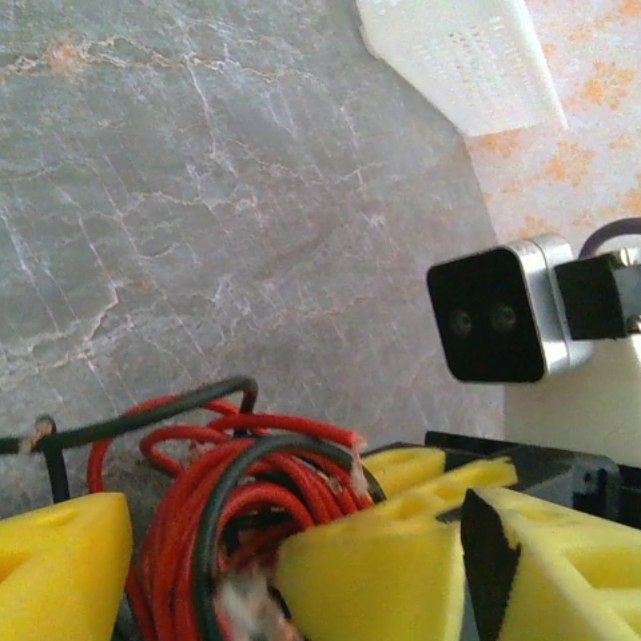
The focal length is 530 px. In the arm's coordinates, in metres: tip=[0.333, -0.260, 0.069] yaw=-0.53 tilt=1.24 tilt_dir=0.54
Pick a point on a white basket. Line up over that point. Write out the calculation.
White basket: pixel (472, 54)
Where the gripper would land: (104, 541)
Gap right in the image ≈ 0.200 m
Gap up in the image ≈ 0.365 m
Image right, in the arm's axes = (cos(yaw), sin(yaw)) = (cos(-0.53), sin(-0.53)) = (0.863, -0.506)
Image up, in the arm's axes = (-sin(yaw), cos(yaw)) = (0.506, 0.863)
Move = gap right × image right + gap up × image up = 0.200 × (0.863, -0.506) + 0.365 × (0.506, 0.863) = (0.357, 0.214) m
New position = tip + move = (0.333, -0.260) + (0.357, 0.214) = (0.690, -0.046) m
Length of the move = √(0.357² + 0.214²) = 0.416 m
Already lined up (within 0.02 m)? 0.416 ≥ 0.02, so no
